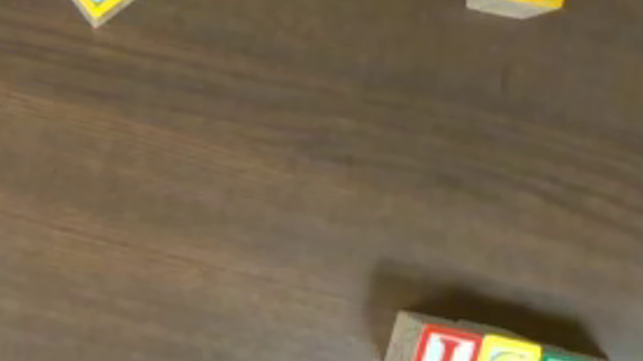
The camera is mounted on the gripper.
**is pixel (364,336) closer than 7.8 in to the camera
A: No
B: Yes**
A: No

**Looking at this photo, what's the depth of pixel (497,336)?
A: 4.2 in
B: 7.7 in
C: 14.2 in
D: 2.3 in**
C: 14.2 in

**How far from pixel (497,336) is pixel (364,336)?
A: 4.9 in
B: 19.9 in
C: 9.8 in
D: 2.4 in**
D: 2.4 in

